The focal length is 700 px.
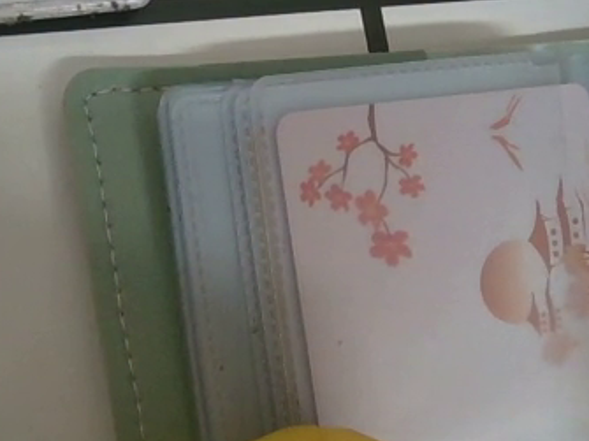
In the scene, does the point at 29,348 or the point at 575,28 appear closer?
the point at 29,348

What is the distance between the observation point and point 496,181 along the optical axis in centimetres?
10.7

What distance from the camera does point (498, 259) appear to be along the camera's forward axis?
107 mm

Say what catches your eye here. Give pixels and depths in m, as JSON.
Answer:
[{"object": "blossom card", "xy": [452, 313], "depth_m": 0.104}, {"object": "card holder", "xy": [109, 313], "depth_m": 0.097}]

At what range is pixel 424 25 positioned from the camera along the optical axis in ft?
0.39

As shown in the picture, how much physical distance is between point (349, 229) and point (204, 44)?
0.118ft

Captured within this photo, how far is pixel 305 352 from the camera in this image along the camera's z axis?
0.10m

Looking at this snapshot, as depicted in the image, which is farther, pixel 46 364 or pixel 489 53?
pixel 489 53

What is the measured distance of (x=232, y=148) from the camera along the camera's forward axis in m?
0.10

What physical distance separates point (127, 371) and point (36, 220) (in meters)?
0.02

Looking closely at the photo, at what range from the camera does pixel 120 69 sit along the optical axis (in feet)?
0.33

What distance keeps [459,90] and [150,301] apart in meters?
0.06

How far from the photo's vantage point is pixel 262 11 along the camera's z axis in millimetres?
109

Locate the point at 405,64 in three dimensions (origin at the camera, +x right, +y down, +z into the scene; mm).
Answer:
(17, -24, 108)

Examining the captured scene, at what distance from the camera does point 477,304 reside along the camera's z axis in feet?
0.34

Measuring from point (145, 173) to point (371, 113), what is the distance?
0.03 metres

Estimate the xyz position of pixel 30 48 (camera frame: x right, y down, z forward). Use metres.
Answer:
(-0.037, -0.024, 0.097)

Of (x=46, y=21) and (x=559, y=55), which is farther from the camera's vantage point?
(x=559, y=55)
